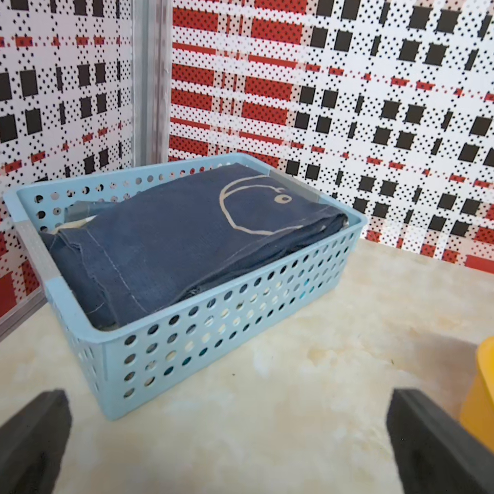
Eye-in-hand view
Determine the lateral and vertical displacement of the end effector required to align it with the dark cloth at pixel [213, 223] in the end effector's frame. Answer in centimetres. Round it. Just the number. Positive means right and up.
[-1, -6]
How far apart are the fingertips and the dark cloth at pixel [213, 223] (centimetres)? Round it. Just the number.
22
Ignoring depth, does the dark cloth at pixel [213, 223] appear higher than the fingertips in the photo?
yes
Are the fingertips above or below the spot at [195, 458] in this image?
above
